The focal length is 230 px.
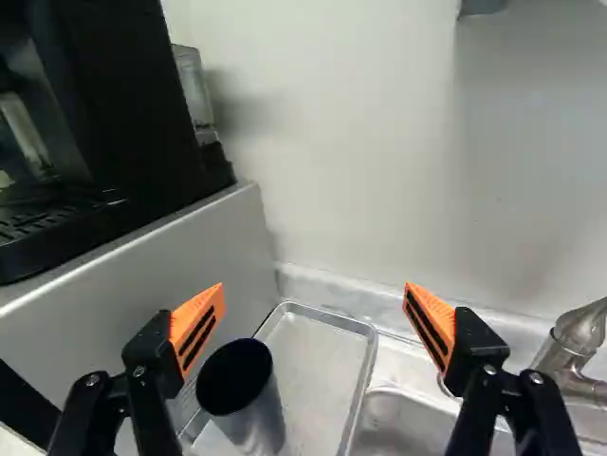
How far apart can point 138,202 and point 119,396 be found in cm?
22.2

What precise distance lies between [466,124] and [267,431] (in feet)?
1.563

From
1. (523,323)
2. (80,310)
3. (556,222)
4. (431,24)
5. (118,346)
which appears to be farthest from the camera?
(523,323)

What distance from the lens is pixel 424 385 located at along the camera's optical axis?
15.51 inches

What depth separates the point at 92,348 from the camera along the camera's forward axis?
21.3 cm

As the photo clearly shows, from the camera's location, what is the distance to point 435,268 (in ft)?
1.382

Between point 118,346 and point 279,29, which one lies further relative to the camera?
point 279,29

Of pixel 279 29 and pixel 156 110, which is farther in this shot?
pixel 279 29

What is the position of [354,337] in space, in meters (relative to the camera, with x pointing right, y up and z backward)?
(0.088, -0.212, -0.477)

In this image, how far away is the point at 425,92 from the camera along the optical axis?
12.15 inches

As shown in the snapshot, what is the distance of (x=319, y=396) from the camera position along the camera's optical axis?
1.261 feet

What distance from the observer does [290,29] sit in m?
0.337

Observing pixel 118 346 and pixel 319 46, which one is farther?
pixel 319 46

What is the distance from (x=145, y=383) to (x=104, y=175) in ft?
0.761

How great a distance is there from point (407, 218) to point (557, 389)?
328mm

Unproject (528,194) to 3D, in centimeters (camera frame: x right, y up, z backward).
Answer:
(30.5, 6.0, -31.4)

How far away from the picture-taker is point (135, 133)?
248mm

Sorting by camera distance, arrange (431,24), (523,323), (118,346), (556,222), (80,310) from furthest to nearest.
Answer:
(523,323) > (556,222) > (431,24) > (118,346) > (80,310)

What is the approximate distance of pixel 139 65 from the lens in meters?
0.239

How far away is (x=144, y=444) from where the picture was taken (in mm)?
78

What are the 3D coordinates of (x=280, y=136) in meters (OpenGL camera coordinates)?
(-0.059, 0.187, -0.423)

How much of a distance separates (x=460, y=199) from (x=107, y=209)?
45.9cm

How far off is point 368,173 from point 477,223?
0.190 meters
